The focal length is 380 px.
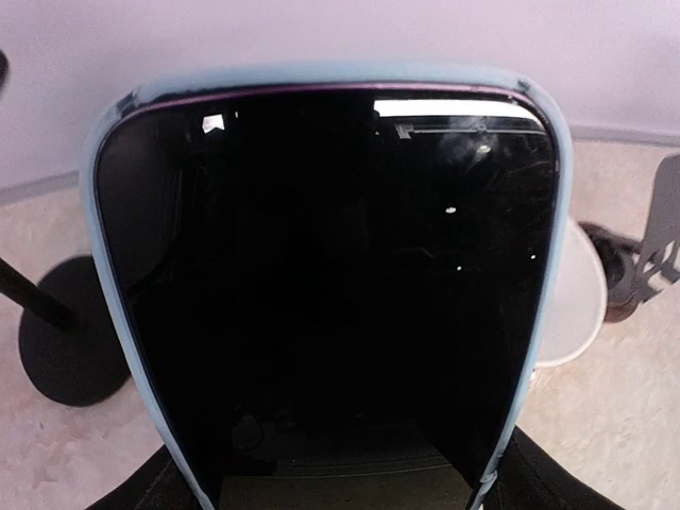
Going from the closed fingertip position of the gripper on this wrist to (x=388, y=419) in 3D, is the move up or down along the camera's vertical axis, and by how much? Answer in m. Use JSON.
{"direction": "up", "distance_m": 0.021}

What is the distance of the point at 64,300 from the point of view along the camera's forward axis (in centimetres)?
21.6

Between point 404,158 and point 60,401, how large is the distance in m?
0.274

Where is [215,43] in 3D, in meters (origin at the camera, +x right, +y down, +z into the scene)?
(-0.095, -0.161, 0.242)

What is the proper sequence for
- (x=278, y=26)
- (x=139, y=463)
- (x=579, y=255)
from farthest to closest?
(x=278, y=26), (x=579, y=255), (x=139, y=463)

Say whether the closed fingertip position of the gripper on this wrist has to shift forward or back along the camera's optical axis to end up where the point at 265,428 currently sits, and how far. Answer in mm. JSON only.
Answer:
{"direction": "back", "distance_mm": 29}

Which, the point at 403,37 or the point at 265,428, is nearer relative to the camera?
the point at 265,428

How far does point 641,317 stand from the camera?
250mm

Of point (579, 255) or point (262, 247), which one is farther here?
point (579, 255)

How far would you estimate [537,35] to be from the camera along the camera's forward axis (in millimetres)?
268

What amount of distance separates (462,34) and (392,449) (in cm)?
31.4

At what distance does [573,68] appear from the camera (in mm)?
302

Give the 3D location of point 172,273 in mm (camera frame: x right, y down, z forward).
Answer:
(-25, 3, 53)

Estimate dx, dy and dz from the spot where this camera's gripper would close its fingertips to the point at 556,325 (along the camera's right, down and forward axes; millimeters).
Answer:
(139, -5, 120)

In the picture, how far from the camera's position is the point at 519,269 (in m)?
0.052

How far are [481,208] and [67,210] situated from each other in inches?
13.80

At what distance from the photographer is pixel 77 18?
18.6cm

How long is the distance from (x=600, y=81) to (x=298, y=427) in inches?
17.77

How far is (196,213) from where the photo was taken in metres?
0.049

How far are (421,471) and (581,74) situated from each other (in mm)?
414

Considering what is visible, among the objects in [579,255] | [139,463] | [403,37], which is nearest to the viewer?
[139,463]

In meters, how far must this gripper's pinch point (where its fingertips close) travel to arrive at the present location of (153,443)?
0.170

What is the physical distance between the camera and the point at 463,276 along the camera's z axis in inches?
2.07

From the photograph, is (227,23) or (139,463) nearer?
(139,463)

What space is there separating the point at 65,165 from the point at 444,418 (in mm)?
404

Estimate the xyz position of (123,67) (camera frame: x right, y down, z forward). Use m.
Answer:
(-0.172, -0.149, 0.237)

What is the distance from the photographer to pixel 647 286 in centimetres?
20.0
